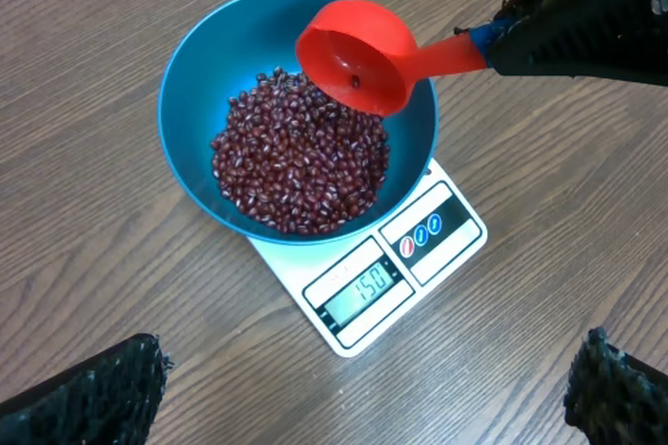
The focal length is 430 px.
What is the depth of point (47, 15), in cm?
36.3
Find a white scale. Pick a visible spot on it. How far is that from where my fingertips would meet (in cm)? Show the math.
Where the fingertips would meet: at (370, 360), depth: about 9.5 cm
White scale: at (360, 278), depth: about 32.3 cm
Ahead = object depth - fingertip depth = 32.3 - 9.5 = 22.8 cm
Right of the fingertips: about -1.0 cm
Down from the fingertips: about 1.9 cm
Distance = sqrt(ahead^2 + right^2 + down^2) = sqrt(22.8^2 + (-1.0)^2 + 1.9^2) = 22.9 cm
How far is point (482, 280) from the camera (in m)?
0.352
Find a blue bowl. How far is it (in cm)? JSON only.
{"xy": [242, 40], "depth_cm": 29.5}
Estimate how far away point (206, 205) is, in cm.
24.3
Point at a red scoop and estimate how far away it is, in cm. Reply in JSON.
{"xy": [365, 64], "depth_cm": 22.5}
